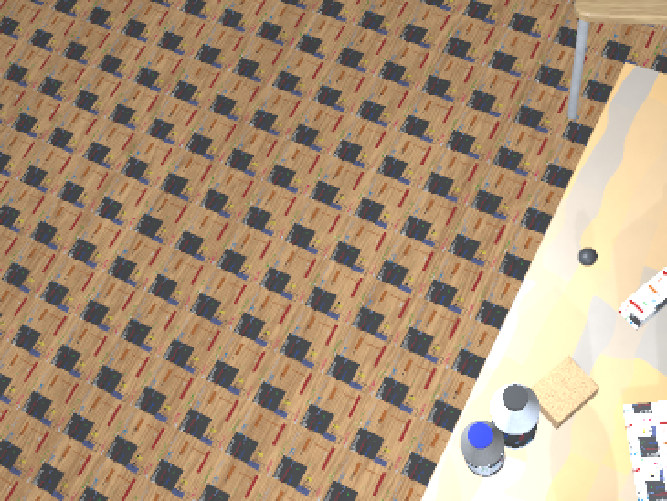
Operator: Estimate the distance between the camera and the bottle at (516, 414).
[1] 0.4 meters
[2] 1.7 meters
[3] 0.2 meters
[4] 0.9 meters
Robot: 4
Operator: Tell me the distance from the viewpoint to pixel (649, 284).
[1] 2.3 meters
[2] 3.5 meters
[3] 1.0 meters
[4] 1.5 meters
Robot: 3
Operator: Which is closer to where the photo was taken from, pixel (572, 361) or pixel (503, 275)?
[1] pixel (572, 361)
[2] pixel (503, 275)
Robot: 1
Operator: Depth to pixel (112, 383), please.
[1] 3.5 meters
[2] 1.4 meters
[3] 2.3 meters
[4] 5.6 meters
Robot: 3
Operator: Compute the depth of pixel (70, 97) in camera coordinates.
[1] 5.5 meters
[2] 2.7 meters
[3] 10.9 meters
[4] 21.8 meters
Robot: 2
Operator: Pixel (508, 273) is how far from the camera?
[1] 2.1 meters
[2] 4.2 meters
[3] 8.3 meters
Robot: 1
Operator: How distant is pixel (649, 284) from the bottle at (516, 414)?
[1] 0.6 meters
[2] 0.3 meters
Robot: 2
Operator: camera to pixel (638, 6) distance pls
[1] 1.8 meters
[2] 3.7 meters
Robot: 1
